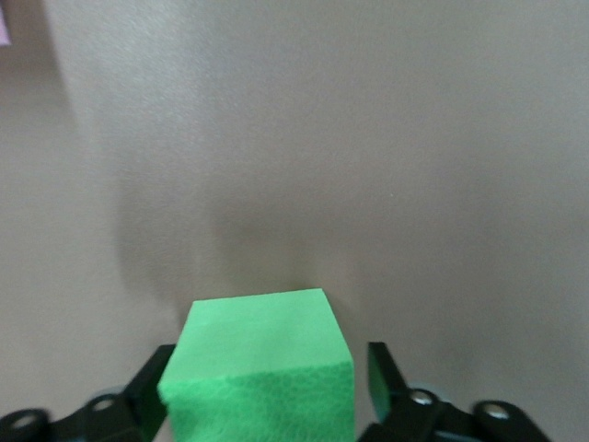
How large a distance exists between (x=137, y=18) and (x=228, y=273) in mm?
111

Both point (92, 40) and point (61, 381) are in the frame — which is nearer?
point (92, 40)

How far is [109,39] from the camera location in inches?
5.54

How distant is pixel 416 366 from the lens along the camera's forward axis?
0.578ft

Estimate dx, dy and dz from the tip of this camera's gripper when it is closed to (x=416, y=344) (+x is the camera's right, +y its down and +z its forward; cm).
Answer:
(7.0, 0.0, 1.0)

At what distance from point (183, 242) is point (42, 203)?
0.201ft

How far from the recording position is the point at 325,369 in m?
0.104

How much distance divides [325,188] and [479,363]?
0.119 m

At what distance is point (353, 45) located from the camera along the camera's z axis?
147 mm

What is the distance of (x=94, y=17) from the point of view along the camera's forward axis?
0.456 ft

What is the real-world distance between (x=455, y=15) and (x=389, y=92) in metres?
0.041

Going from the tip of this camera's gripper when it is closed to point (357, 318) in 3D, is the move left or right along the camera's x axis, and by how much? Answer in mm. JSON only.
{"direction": "right", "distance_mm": 40}

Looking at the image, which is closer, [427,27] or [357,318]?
[427,27]

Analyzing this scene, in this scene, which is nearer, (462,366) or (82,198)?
(82,198)

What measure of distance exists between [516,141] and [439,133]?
0.120ft

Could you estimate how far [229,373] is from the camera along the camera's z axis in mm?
103

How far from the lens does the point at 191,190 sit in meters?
0.154

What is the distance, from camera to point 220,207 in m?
0.156

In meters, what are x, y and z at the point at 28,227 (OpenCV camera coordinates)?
(-0.115, 0.002, 0.152)

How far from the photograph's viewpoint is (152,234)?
156 millimetres

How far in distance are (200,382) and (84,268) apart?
0.090 metres

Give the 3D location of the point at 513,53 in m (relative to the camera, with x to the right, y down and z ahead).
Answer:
(0.094, -0.073, 0.152)

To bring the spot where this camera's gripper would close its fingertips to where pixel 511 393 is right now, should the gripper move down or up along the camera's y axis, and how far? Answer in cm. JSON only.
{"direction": "down", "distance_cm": 2.9}

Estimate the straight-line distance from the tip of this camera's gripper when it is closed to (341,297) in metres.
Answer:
0.040

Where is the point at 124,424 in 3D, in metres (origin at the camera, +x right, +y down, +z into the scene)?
(-0.045, 0.053, 0.092)
